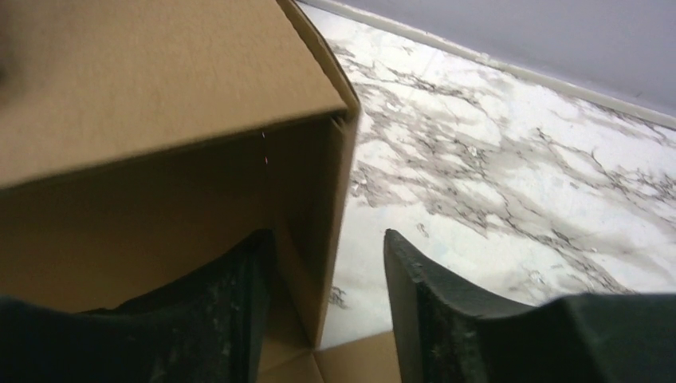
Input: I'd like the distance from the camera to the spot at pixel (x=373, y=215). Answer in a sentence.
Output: The spot at pixel (x=373, y=215) sits about 26.2 cm away.
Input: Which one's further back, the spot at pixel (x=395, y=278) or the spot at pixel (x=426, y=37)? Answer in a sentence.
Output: The farther one is the spot at pixel (x=426, y=37).
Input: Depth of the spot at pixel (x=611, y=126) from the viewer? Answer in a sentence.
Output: The depth is 35.3 cm.
